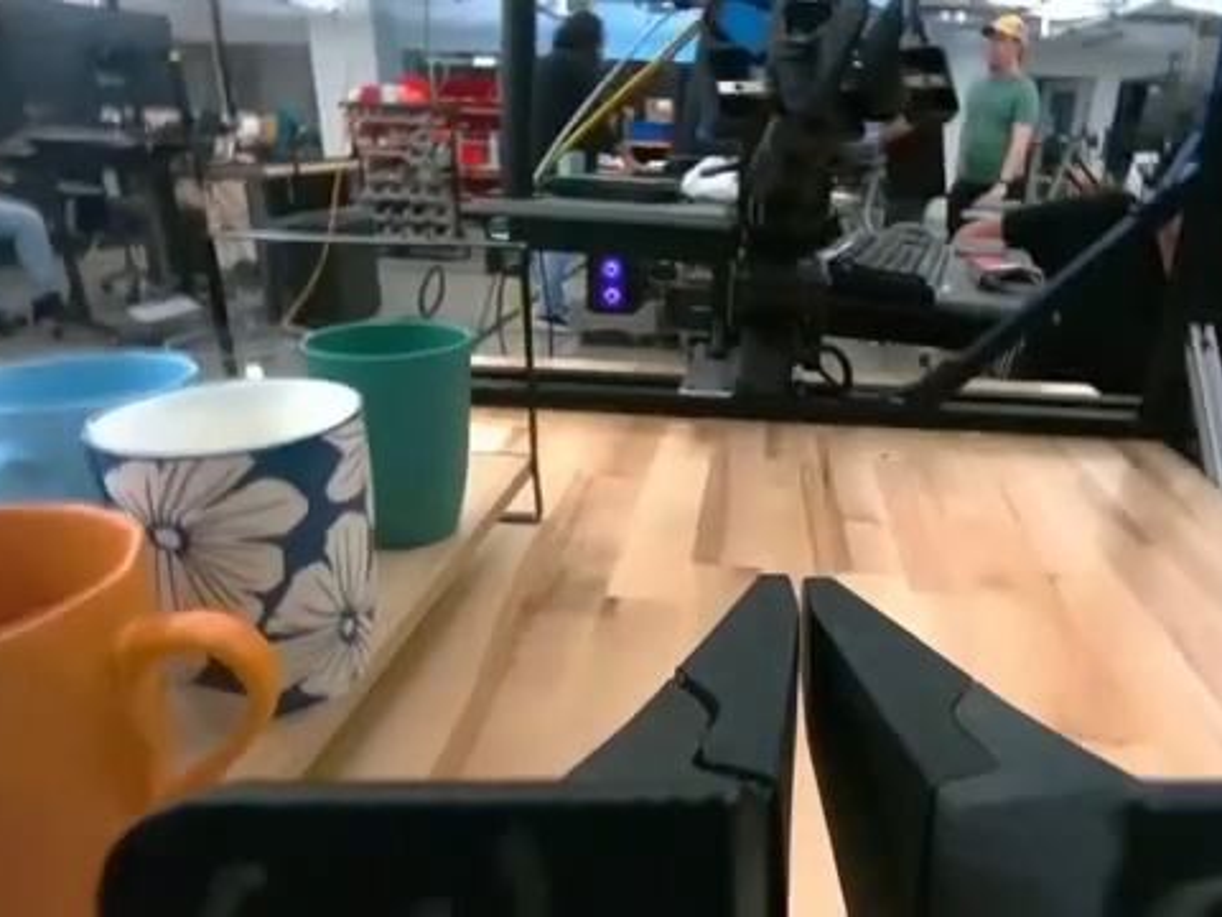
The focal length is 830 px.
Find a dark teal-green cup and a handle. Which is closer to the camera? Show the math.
Dark teal-green cup: pixel (400, 360), depth ≈ 38.4 cm
Handle: pixel (187, 632), depth ≈ 20.8 cm
Compare the depths: 20.8 < 38.4
Answer: handle
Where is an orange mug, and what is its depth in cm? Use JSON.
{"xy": [39, 635], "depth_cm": 18.2}
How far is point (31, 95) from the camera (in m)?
3.402
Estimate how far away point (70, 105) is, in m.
3.467
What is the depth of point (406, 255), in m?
3.804
